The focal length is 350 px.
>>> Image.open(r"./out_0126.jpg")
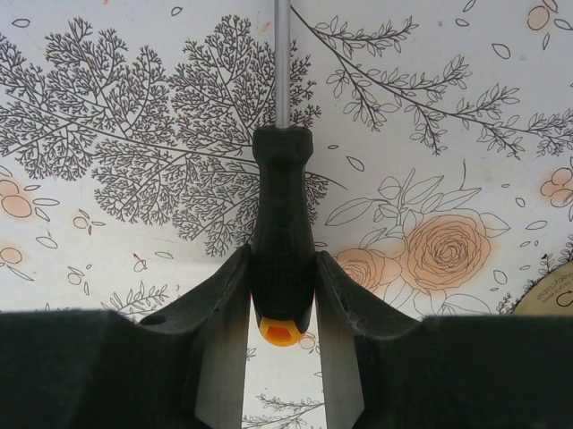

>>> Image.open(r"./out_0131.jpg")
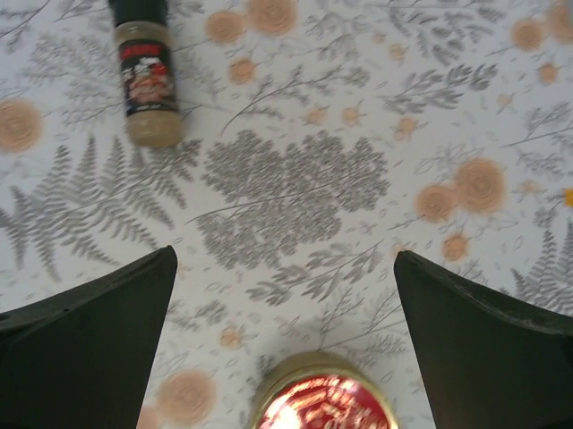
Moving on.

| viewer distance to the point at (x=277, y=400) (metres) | 0.222 |
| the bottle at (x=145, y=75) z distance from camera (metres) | 0.232 |
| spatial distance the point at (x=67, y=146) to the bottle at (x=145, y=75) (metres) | 0.086 |
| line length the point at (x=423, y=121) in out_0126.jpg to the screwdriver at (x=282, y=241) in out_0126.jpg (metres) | 0.069 |
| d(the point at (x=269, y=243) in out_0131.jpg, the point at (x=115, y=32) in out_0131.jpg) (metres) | 0.182 |
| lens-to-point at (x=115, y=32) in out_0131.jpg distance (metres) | 0.238 |
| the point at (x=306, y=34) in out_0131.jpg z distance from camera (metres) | 0.283 |
